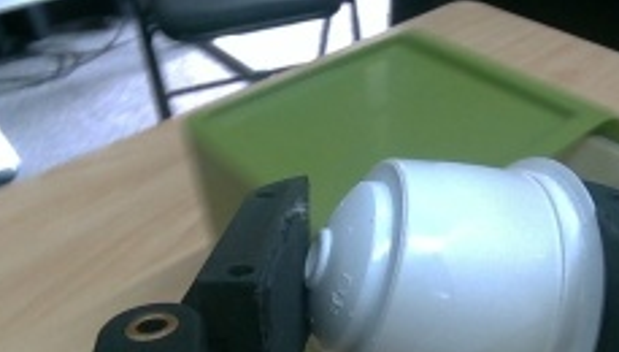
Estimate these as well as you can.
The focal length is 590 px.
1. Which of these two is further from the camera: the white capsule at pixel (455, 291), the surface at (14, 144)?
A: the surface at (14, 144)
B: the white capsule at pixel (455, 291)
A: the surface at (14, 144)
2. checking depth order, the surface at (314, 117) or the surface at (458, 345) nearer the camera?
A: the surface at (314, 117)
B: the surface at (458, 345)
B: the surface at (458, 345)
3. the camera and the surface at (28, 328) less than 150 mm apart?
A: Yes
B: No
B: No
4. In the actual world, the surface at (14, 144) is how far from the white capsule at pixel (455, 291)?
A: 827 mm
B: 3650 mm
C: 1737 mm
C: 1737 mm
